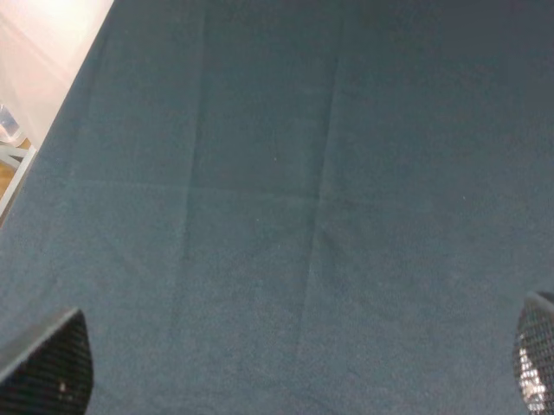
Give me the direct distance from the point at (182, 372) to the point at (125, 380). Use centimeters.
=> About 3.5 cm.
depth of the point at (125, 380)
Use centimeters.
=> About 33.2 cm.
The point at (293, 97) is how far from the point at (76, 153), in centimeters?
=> About 18.2 cm.
